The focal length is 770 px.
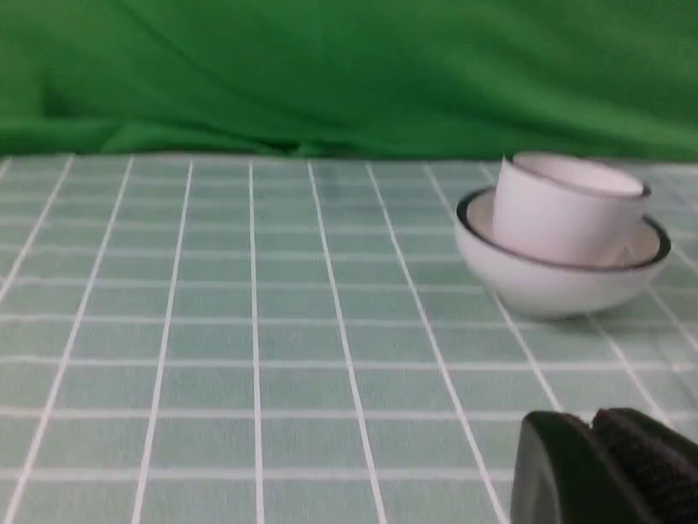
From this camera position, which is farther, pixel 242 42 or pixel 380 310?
pixel 242 42

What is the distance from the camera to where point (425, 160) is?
65.7 centimetres

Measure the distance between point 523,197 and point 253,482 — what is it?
206mm

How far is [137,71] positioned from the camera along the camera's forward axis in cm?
60.6

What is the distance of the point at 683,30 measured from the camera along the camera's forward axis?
650 mm

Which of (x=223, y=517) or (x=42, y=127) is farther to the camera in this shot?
(x=42, y=127)

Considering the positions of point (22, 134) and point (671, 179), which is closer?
point (22, 134)

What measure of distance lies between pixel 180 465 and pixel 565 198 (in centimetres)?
22.9

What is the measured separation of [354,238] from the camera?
1.712 ft

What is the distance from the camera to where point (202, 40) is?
0.601 meters

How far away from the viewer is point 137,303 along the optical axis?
1.395 feet

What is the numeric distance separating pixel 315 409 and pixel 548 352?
136 millimetres

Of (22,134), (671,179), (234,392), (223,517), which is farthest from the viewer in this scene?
(671,179)

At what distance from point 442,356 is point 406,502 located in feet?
0.354

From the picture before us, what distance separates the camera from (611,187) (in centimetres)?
44.5

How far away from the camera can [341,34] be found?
0.610 metres

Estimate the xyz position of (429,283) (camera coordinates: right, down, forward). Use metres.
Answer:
(0.049, 0.013, 0.476)

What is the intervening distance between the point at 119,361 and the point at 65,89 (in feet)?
1.035

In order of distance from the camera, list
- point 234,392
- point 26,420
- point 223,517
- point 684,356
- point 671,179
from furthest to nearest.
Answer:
point 671,179
point 684,356
point 234,392
point 26,420
point 223,517

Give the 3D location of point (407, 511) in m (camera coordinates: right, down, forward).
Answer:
(0.023, 0.099, 0.309)

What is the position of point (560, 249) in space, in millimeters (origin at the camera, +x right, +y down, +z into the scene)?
(109, -7, 413)

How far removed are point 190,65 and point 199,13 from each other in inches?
1.61

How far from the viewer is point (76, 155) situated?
0.609m
